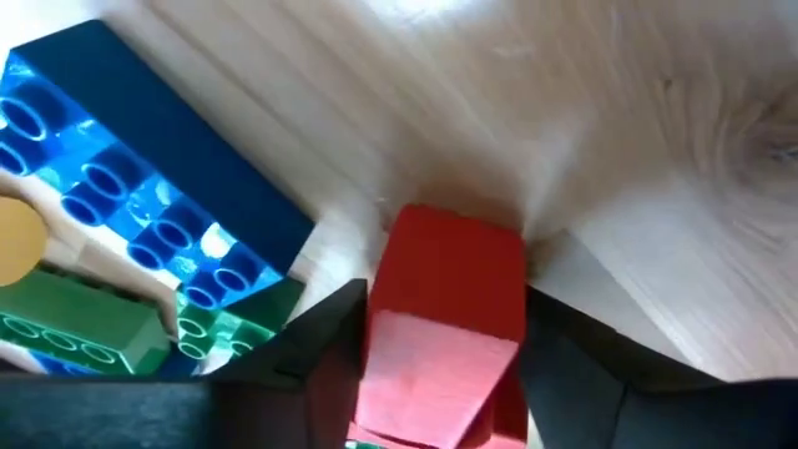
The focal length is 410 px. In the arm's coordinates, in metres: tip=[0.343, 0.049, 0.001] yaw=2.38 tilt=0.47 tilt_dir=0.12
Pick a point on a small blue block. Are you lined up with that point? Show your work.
Small blue block: pixel (101, 131)
Going straight down, the gripper lands at: (439, 298)
Gap right in the picture ≈ -0.063 m
Gap up in the picture ≈ 0.050 m
Picture right, in the arm's axes = (cos(yaw), sin(yaw)) = (cos(2.38), sin(2.38)) = (-0.724, 0.690)
Picture up, in the arm's axes = (-sin(yaw), cos(yaw)) = (-0.690, -0.724)
Move = gap right × picture right + gap up × picture up = -0.063 × (-0.724, 0.690) + 0.050 × (-0.690, -0.724) = (0.011, -0.080) m
New position = tip + move = (0.343, 0.049) + (0.011, -0.080) = (0.354, -0.031) m
Distance to move = √(0.011² + (-0.080)²) = 0.081 m
Lined up (within 0.02 m)? 0.081 ≥ 0.02, so no
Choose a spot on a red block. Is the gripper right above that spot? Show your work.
Red block: pixel (447, 324)
Going straight down, the gripper lands at: (439, 298)
Gap right in the picture ≈ 0.006 m
Gap up in the picture ≈ 0.022 m (as if seen from straight overhead; perspective puts the point's pixel below the landing spot)
Picture right, in the arm's axes = (cos(yaw), sin(yaw)) = (cos(2.38), sin(2.38)) = (-0.724, 0.690)
Picture up, in the arm's axes = (-sin(yaw), cos(yaw)) = (-0.690, -0.724)
Move = gap right × picture right + gap up × picture up = 0.006 × (-0.724, 0.690) + 0.022 × (-0.690, -0.724) = (-0.020, -0.012) m
New position = tip + move = (0.343, 0.049) + (-0.020, -0.012) = (0.323, 0.037) m
Distance to move = √((-0.020)² + (-0.012)²) = 0.023 m
Lined up (within 0.02 m)? 0.023 ≥ 0.02, so no
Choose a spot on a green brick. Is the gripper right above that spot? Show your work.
Green brick: pixel (237, 328)
Going straight down, the gripper lands at: (439, 298)
Gap right in the picture ≈ -0.053 m
Gap up in the picture ≈ -0.010 m
Picture right, in the arm's axes = (cos(yaw), sin(yaw)) = (cos(2.38), sin(2.38)) = (-0.724, 0.690)
Picture up, in the arm's axes = (-sin(yaw), cos(yaw)) = (-0.690, -0.724)
Move = gap right × picture right + gap up × picture up = -0.053 × (-0.724, 0.690) + (-0.010) × (-0.690, -0.724) = (0.045, -0.029) m
New position = tip + move = (0.343, 0.049) + (0.045, -0.029) = (0.388, 0.020) m
Distance to move = √(0.045² + (-0.029)²) = 0.054 m
Lined up (within 0.02 m)? 0.054 ≥ 0.02, so no
